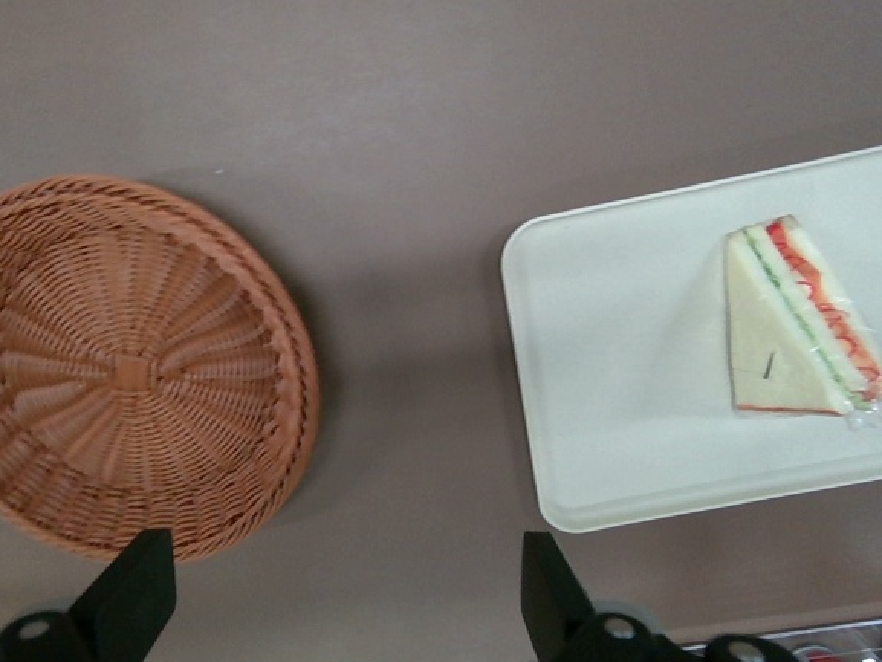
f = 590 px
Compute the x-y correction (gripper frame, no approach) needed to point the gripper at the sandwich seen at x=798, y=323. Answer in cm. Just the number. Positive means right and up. 28.1, 3.1
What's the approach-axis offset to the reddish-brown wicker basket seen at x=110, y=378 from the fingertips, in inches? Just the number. 11.8
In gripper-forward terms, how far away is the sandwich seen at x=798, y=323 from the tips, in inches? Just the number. 9.2
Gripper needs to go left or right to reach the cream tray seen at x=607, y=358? right
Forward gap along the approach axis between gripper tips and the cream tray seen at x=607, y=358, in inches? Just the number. 11.9
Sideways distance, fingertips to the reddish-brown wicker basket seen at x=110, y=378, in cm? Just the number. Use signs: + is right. -21.0
